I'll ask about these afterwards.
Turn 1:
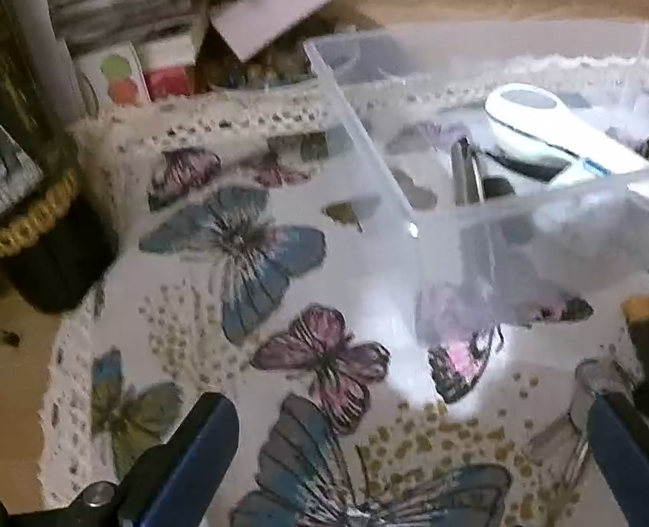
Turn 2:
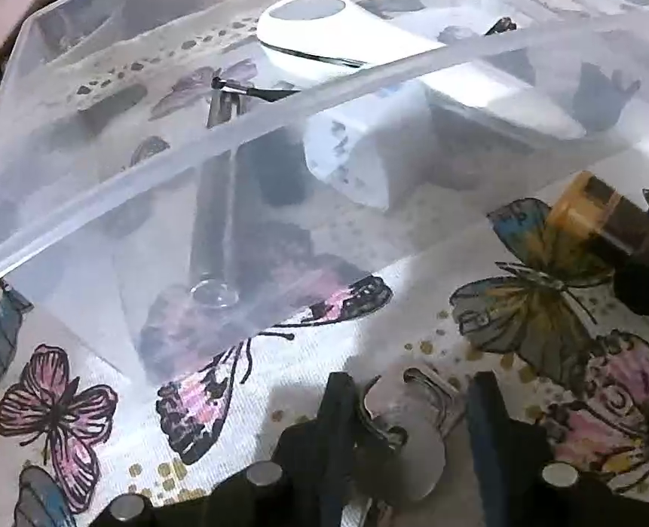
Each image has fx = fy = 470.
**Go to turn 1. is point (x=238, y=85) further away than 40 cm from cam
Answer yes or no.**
No.

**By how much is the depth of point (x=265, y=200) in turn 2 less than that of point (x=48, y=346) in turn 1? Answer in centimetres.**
11.5 cm.

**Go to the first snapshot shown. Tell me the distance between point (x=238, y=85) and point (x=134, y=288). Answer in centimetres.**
Around 13.3 cm.

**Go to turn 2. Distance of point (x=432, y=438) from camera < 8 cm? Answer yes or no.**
No.

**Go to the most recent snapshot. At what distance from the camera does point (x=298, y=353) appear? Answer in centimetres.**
Around 13.1 cm.

